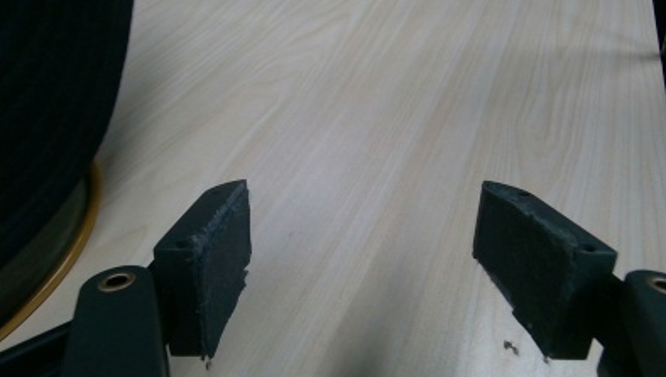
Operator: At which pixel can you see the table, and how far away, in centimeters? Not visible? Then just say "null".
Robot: (379, 107), 23.5 cm
